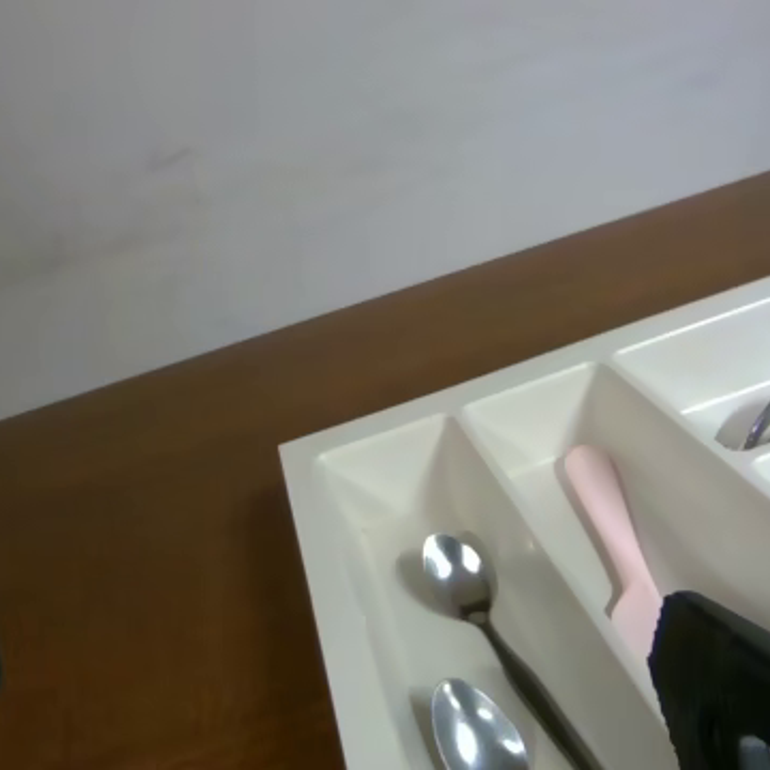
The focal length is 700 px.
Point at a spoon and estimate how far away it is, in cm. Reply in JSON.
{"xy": [478, 734], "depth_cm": 23.7}
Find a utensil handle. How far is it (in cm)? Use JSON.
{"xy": [520, 672], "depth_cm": 27.2}
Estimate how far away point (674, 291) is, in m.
0.489
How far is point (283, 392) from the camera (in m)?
0.523
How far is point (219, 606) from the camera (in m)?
0.352
